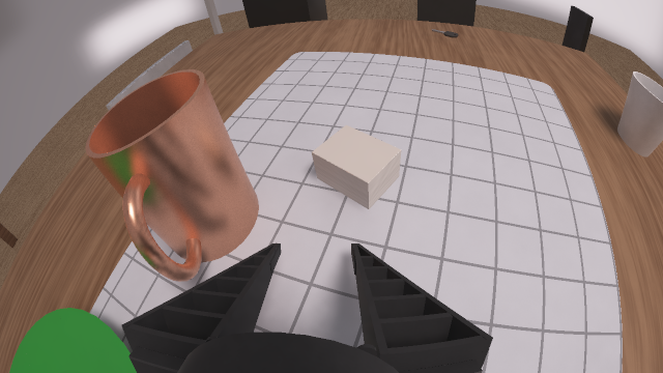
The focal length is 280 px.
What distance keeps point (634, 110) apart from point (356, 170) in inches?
13.65

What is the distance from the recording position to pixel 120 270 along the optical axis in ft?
0.59

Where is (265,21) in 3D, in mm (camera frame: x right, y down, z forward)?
(-358, -900, 1315)

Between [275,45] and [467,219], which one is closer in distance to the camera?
[467,219]

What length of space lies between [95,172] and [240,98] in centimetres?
22.5

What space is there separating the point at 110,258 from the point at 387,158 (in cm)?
25.1

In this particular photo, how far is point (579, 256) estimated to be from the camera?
0.14 metres

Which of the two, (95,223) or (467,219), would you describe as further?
(95,223)

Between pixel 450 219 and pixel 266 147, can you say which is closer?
pixel 450 219

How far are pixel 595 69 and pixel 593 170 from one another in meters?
0.36

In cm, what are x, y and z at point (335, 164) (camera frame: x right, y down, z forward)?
(0.2, -1.5, 18.9)

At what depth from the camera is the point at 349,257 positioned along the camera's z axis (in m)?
0.17

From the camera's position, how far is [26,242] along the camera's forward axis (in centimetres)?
21.2

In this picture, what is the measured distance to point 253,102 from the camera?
316mm

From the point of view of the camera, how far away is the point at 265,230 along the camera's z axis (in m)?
0.19

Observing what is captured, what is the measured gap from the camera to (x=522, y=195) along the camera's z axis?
0.18 metres

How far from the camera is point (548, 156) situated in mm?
208
